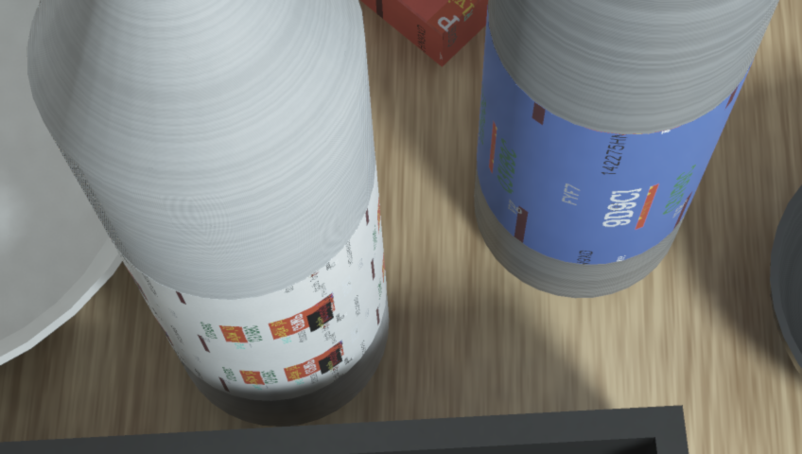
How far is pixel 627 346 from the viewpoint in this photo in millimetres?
571

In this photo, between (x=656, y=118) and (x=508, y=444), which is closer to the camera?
(x=656, y=118)

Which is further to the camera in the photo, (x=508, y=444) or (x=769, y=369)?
(x=769, y=369)

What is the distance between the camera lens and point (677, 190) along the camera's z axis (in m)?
0.50

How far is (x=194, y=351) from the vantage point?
0.48 meters

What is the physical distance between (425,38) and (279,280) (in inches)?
8.97

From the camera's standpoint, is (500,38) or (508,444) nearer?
(500,38)

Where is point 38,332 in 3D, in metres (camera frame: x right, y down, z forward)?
(-0.139, 0.040, 0.534)

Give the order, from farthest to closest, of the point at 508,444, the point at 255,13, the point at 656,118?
the point at 508,444
the point at 656,118
the point at 255,13

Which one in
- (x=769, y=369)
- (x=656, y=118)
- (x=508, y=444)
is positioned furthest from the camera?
(x=769, y=369)

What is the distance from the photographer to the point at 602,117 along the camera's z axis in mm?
428

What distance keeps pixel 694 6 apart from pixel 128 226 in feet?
0.53

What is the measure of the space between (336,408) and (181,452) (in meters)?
0.09

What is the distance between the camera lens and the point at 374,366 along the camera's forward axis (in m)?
0.56

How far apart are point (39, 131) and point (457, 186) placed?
18.4 cm

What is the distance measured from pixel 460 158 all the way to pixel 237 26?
29.1 cm

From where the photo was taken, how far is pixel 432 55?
61.9 cm

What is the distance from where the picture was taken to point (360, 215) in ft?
1.39

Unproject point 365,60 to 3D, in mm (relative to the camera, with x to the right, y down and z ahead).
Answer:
(-9, -44, 369)

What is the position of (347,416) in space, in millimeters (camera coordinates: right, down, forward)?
(-22, 76, 562)

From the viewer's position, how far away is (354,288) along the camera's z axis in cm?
46.3

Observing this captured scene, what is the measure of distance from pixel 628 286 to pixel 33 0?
296 mm

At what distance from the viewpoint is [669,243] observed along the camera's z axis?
22.34 inches
